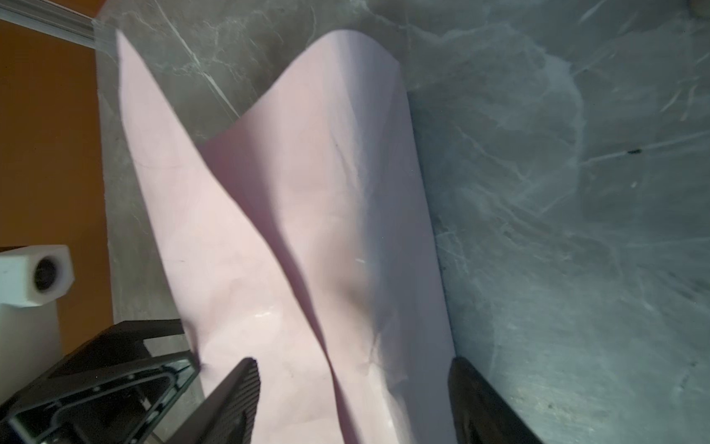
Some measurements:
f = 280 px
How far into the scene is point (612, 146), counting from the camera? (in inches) ~5.0 in
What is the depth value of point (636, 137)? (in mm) ~121 mm
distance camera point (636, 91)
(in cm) ~12.0 cm
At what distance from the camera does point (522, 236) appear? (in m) ~0.148 m
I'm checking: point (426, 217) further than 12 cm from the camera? yes
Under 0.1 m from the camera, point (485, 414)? yes
